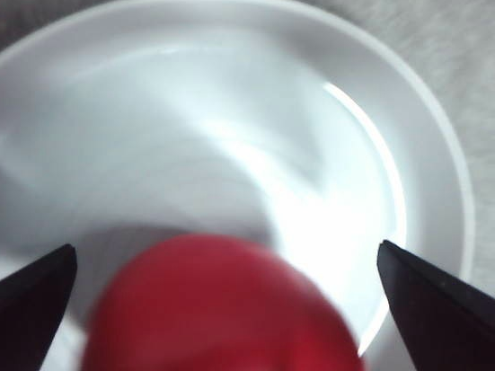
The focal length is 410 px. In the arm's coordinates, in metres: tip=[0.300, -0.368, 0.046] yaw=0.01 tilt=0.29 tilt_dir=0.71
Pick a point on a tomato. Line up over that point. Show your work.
Tomato: at (217, 308)
Where the gripper would land: (231, 253)
Error right in the image ~ -0.008 m
Error up in the image ~ -0.004 m
Image right, in the arm's axes = (cos(yaw), sin(yaw)) = (cos(0.01), sin(0.01)) = (1.000, 0.010)
Image up, in the arm's axes = (-sin(yaw), cos(yaw)) = (-0.010, 1.000)
Move = error right * image right + error up * image up = -0.008 * (1.000, 0.010) + (-0.004) * (-0.010, 1.000) = (-0.008, -0.004) m
New position = tip + move = (0.300, -0.368) + (-0.008, -0.004) = (0.292, -0.372) m
Distance to move = sqrt((-0.008)**2 + (-0.004)**2) = 0.009 m
Lined up already (within 0.02 m)? 0.009 < 0.02, so yes
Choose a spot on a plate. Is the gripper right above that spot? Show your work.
Plate: at (204, 119)
Where the gripper would land: (231, 253)
Error right in the image ~ -0.005 m
Error up in the image ~ 0.040 m
Image right, in the arm's axes = (cos(yaw), sin(yaw)) = (cos(0.01), sin(0.01)) = (1.000, 0.010)
Image up, in the arm's axes = (-sin(yaw), cos(yaw)) = (-0.010, 1.000)
Move = error right * image right + error up * image up = -0.005 * (1.000, 0.010) + 0.040 * (-0.010, 1.000) = (-0.005, 0.040) m
New position = tip + move = (0.300, -0.368) + (-0.005, 0.040) = (0.295, -0.328) m
Distance to move = sqrt((-0.005)**2 + 0.040**2) = 0.040 m
Lined up (within 0.02 m)? 0.040 >= 0.02, so no
